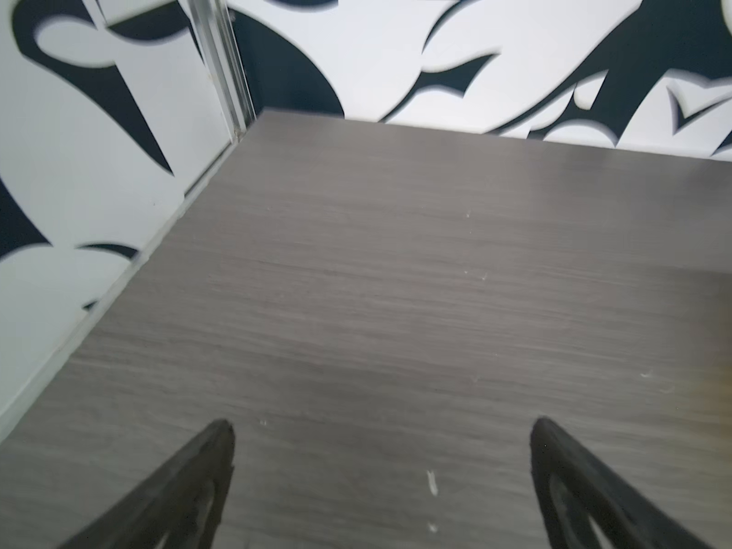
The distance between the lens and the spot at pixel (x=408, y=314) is 23.3 centimetres.
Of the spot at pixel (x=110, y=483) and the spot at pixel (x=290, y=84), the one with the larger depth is the spot at pixel (x=290, y=84).
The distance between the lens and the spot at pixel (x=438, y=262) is 26.5 centimetres.
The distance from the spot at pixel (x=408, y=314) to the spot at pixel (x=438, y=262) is 5.9 centimetres.
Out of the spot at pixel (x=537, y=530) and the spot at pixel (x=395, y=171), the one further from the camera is the spot at pixel (x=395, y=171).
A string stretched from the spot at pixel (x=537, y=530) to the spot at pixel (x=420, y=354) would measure 10.3 centimetres.
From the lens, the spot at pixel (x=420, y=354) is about 21.4 centimetres away.
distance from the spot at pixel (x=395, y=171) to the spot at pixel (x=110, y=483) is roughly 33.0 centimetres
